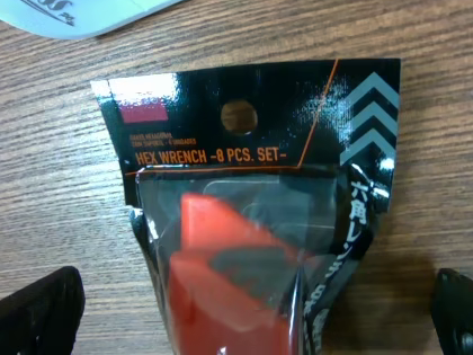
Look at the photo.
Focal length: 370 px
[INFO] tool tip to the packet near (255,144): 3.7 cm
